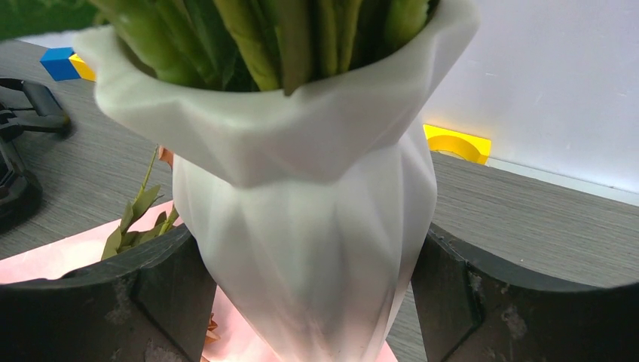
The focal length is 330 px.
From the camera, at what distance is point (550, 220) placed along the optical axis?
0.981 ft

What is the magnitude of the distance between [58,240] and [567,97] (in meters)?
0.486

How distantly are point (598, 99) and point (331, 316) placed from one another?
1.073ft

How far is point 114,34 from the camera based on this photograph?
2.29 inches

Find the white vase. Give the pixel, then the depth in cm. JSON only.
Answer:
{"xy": [301, 226], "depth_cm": 6.9}

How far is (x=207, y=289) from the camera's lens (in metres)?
0.124

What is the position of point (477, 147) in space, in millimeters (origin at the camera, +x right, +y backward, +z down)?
(168, -350, -37)

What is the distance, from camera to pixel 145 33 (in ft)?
0.170

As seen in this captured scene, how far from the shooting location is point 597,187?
334 millimetres

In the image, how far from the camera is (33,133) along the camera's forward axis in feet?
1.294

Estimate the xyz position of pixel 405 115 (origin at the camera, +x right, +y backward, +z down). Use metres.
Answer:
(0.016, -0.062, -0.013)

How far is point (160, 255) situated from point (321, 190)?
5.5cm

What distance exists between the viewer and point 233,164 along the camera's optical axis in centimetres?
6.2

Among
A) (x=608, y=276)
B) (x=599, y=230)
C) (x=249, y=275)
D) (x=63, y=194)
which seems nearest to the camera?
(x=249, y=275)

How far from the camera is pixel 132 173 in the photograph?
0.351m

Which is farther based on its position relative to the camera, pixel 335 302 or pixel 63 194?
pixel 63 194

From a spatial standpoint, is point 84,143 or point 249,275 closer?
point 249,275

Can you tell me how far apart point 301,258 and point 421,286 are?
69 millimetres
